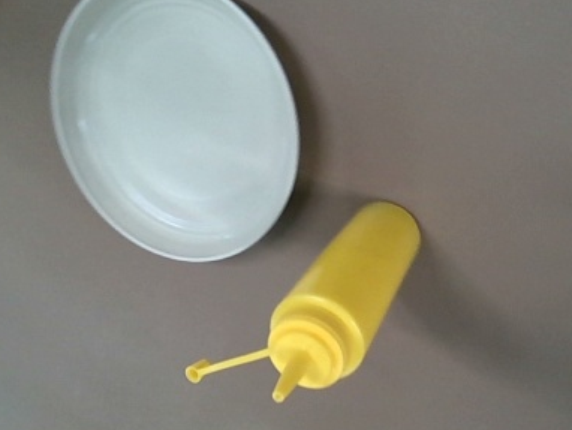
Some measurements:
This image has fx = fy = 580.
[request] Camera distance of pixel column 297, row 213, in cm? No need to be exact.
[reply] 41 cm.
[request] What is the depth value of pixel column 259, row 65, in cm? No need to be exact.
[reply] 38 cm.
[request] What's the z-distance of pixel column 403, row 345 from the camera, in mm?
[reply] 411 mm.
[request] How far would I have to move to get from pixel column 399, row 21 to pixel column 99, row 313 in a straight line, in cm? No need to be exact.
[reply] 37 cm.
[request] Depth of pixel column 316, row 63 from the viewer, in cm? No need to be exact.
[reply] 37 cm.
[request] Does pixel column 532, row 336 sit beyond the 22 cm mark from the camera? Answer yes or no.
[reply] Yes.
